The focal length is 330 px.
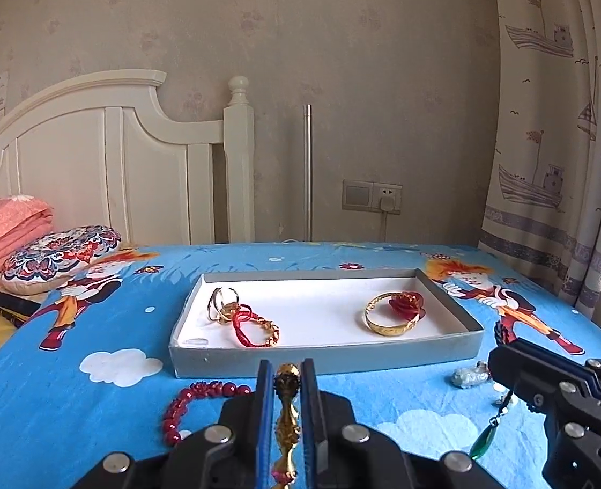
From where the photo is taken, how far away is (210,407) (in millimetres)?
226

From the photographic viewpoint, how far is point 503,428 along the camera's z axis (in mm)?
195

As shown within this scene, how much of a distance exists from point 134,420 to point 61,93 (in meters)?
1.261

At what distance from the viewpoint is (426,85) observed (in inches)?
34.06

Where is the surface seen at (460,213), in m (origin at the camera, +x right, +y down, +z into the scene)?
(0.498, -0.108, 0.947)

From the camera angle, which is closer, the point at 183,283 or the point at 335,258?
the point at 183,283

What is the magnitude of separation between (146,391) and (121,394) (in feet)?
0.075

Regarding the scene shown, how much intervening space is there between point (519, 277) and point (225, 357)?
54.9 cm

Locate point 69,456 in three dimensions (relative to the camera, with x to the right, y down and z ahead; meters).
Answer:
(-0.165, 0.143, 0.155)

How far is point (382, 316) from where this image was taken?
1.212ft

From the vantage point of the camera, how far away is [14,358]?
248mm

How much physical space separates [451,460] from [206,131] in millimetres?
992

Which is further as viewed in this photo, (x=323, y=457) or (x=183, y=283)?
(x=183, y=283)

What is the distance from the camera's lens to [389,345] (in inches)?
10.54

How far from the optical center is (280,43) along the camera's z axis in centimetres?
88.3

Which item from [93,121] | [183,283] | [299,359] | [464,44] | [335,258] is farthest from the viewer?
[93,121]

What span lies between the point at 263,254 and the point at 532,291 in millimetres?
484

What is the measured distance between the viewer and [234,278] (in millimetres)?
416

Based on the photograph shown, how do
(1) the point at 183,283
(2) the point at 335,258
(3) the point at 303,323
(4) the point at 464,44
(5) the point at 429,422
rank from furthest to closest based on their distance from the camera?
(4) the point at 464,44 > (2) the point at 335,258 > (1) the point at 183,283 > (3) the point at 303,323 > (5) the point at 429,422

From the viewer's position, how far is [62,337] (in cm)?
30.3

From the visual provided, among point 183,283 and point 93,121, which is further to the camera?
point 93,121

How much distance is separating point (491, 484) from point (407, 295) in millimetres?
322

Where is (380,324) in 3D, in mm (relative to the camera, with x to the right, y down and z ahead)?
(89, 87, 352)
